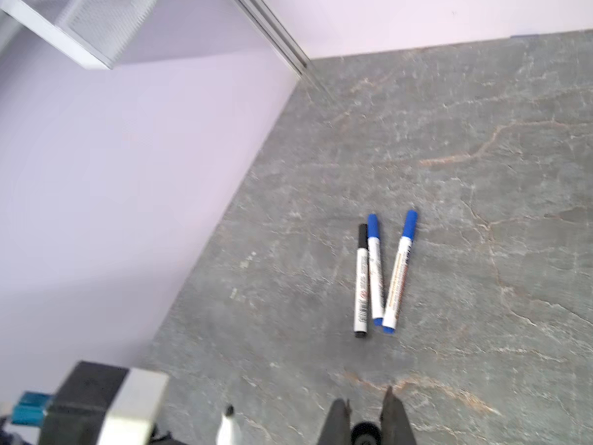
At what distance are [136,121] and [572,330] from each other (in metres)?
0.688

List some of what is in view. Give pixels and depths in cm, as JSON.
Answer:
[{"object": "black pen cap", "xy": [366, 443], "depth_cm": 7.5}]

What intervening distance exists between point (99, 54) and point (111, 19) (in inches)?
1.71

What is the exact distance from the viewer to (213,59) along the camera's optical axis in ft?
2.262

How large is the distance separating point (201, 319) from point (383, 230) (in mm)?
371

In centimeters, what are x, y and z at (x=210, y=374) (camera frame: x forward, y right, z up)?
(54.4, -12.4, -21.9)

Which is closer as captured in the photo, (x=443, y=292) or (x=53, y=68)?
(x=443, y=292)

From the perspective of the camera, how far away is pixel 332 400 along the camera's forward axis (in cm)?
37.3

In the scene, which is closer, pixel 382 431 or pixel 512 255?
pixel 382 431

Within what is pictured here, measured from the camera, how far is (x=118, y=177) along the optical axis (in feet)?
2.132

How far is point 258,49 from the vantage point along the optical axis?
0.729 metres

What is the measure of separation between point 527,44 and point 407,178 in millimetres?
219

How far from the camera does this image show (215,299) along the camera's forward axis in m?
0.620

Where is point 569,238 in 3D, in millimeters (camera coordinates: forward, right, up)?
(263, 252, -14)

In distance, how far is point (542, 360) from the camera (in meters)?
0.244

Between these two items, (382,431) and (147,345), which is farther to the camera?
(147,345)

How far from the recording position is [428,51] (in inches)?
19.72

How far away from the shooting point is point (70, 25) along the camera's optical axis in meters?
0.449
